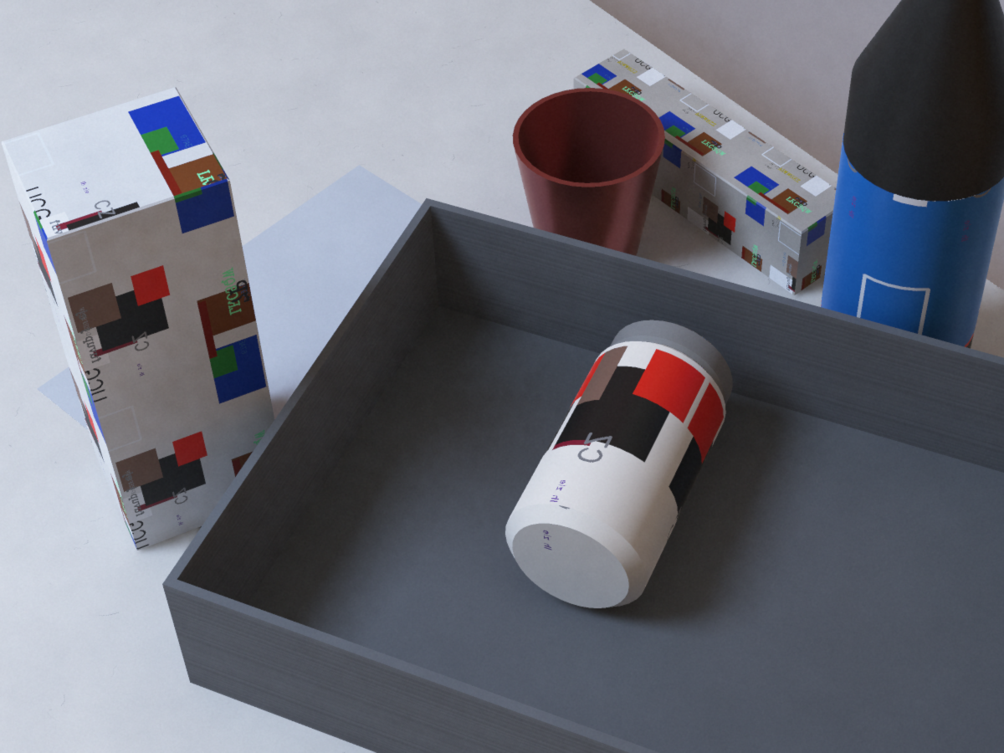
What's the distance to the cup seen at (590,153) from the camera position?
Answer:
1019 millimetres
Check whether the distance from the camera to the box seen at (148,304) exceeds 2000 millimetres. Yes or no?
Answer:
no
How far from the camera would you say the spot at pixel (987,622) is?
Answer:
847 millimetres
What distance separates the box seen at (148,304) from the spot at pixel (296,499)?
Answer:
141 millimetres
